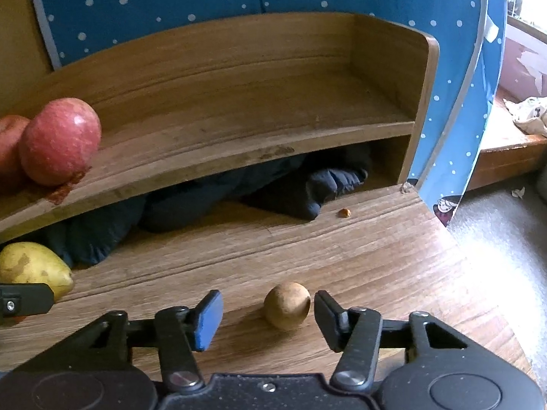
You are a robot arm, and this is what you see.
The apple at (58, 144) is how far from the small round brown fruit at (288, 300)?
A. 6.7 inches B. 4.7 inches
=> A
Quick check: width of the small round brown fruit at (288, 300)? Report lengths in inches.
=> 1.0 inches
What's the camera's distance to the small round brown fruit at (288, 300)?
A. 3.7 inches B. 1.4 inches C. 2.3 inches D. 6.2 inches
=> D
